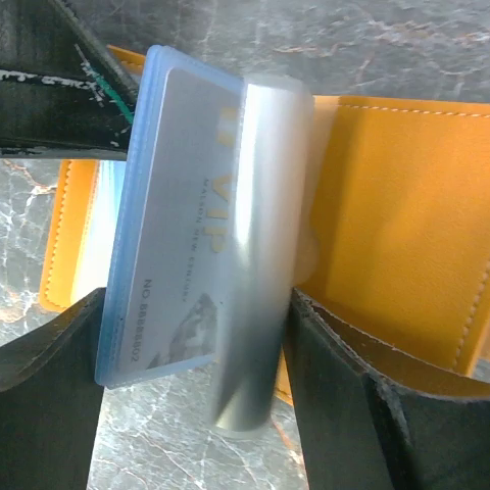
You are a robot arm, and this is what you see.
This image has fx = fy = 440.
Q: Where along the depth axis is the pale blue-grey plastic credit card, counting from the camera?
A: 12 cm
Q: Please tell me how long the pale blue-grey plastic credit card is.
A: 9 cm
